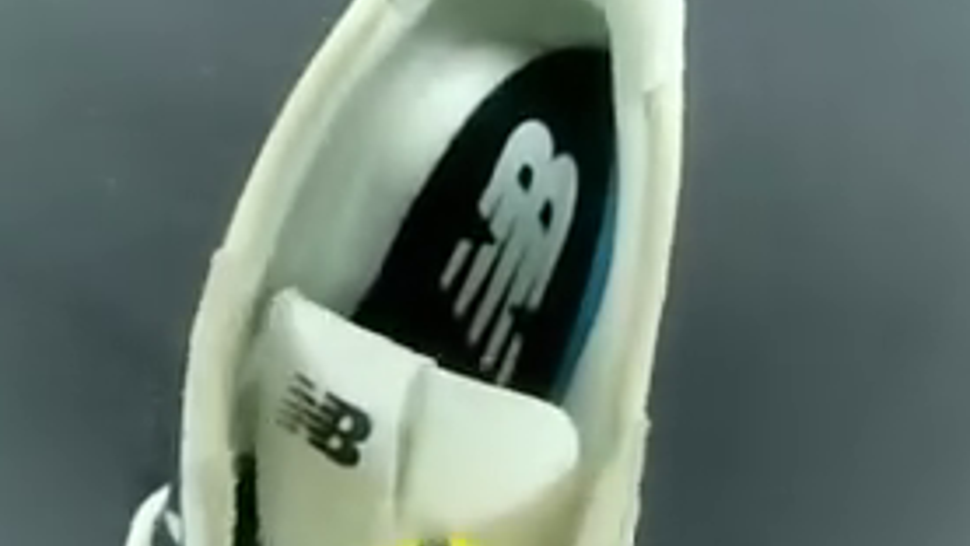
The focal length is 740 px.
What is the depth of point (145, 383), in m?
0.205
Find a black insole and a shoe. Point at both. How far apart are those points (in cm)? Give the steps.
Black insole: at (534, 173), depth: about 14.2 cm
Shoe: at (442, 264), depth: about 14.9 cm
Gap in the image plane: about 2.5 cm
Depth gap = 14.9 - 14.2 = 0.7 cm
Distance = sqrt(gap in the image plane^2 + depth gap^2) = sqrt(2.5^2 + 0.7^2) = 2.6 cm
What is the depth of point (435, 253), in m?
0.149
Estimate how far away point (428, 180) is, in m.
0.147
